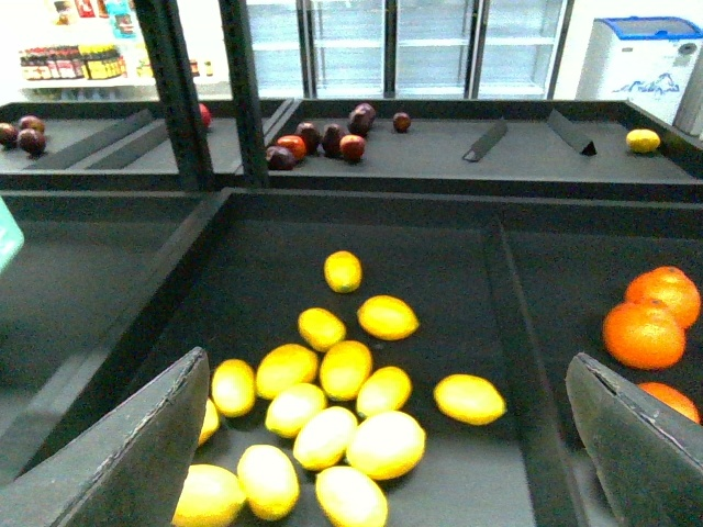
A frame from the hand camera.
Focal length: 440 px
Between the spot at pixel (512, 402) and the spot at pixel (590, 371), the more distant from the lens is the spot at pixel (512, 402).
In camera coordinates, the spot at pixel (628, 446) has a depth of 81 millimetres.
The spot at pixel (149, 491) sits 76 millimetres from the camera.
